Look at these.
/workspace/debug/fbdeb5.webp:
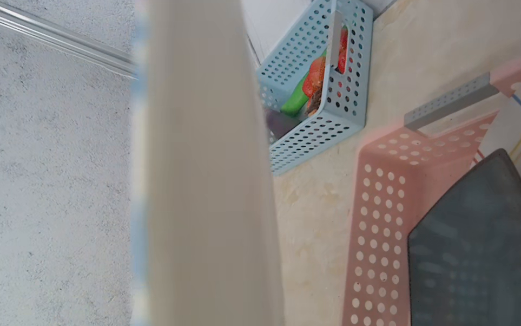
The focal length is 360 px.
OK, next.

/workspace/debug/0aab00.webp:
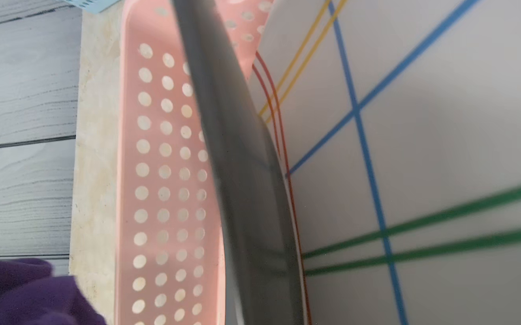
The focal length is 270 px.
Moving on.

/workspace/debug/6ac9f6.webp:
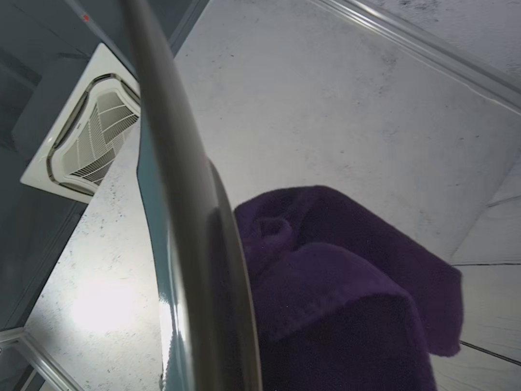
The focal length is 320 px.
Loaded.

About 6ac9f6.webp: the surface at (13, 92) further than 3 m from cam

No.

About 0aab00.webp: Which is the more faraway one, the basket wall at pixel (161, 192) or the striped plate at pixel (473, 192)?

The basket wall.

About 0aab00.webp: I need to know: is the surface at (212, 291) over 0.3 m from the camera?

No.

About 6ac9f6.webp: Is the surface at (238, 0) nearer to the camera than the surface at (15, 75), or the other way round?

The surface at (238, 0).

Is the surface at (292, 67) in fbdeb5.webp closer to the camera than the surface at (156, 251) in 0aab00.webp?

No.

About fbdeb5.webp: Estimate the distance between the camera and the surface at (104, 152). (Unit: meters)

0.712 m.

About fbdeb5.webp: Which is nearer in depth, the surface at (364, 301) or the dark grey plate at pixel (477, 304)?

The dark grey plate at pixel (477, 304).

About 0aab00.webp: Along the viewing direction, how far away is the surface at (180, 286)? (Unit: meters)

0.194 m.

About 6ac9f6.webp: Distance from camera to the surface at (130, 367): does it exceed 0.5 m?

Yes.

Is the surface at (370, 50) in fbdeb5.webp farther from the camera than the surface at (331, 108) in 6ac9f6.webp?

No.

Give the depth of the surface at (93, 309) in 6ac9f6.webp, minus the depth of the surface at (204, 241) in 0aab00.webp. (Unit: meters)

0.441 m.

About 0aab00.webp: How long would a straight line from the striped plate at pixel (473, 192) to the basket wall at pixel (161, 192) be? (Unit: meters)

0.176 m.

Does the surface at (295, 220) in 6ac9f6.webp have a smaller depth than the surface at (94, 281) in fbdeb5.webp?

Yes.

